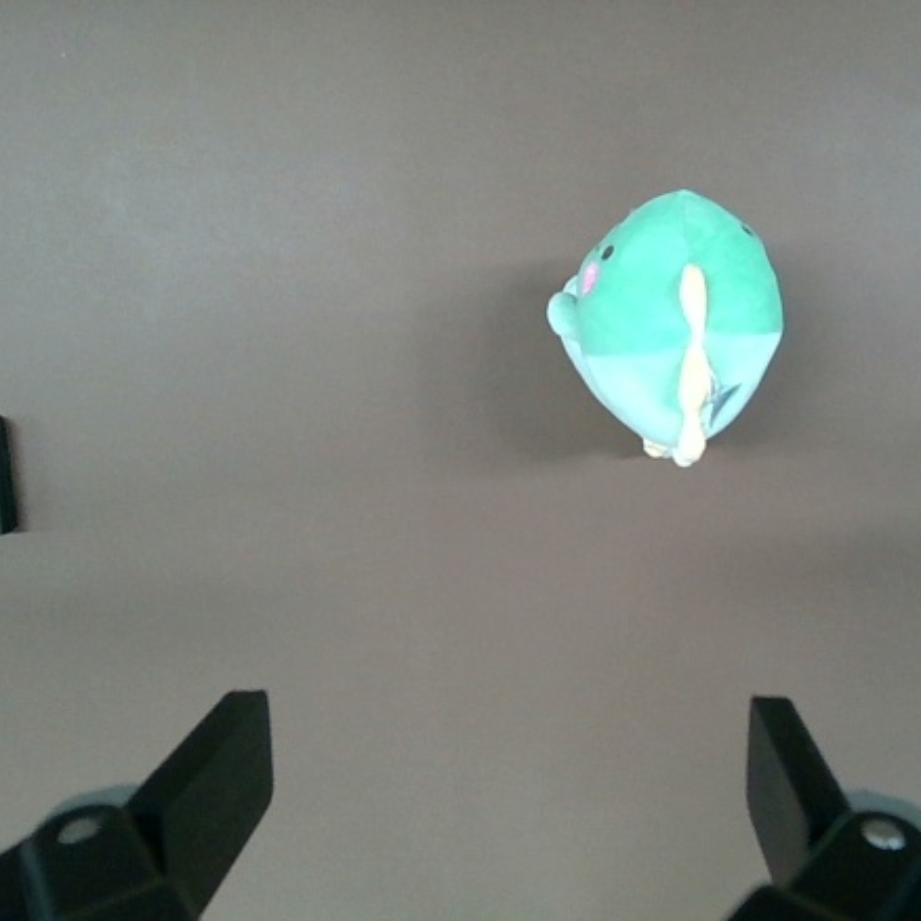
1. Guess how far the plush is from the lens. Answer in m. Use a full sentence.
The distance between the lens and the plush is 0.377 meters.
2. Grasp planning: width of the plush, in m? Use a full sentence.
The estimated width of the plush is 0.105 meters.
